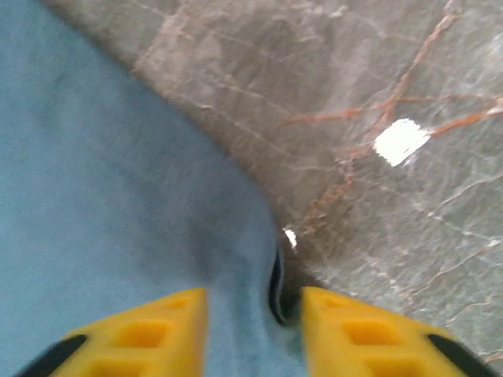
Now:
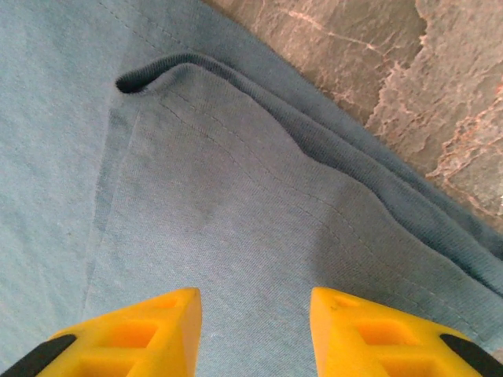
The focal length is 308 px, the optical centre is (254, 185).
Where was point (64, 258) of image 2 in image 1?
out of view
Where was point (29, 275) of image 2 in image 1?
out of view
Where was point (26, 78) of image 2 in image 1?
out of view
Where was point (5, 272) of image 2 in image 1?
out of view
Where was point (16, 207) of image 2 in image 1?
out of view
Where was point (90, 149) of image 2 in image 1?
out of view
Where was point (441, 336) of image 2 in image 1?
on the gripper
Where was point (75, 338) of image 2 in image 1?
on the gripper
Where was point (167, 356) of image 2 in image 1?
on the gripper
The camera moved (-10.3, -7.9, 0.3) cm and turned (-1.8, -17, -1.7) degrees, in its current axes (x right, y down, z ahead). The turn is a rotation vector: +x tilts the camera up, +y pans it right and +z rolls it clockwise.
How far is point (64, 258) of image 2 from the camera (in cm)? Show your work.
Match in image 1: out of view, so can't triangulate
Depth ≈ 16.0 cm
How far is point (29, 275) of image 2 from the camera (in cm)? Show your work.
Match in image 1: out of view, so can't triangulate
Depth ≈ 17.9 cm
